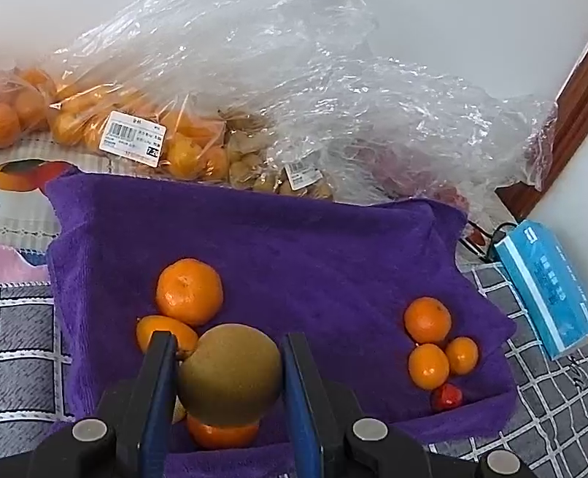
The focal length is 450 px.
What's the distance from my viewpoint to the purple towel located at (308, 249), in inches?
Its depth is about 15.2 inches.

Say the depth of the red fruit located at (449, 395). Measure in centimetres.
I'd say 31.3 centimetres.

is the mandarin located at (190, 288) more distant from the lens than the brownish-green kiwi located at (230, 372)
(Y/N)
Y

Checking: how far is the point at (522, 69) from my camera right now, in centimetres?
Its depth is about 56.7 centimetres.

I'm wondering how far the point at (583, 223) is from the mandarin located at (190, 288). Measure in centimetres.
Roughly 65.5 centimetres.

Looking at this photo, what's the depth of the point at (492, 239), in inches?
The point at (492, 239) sits about 21.1 inches away.

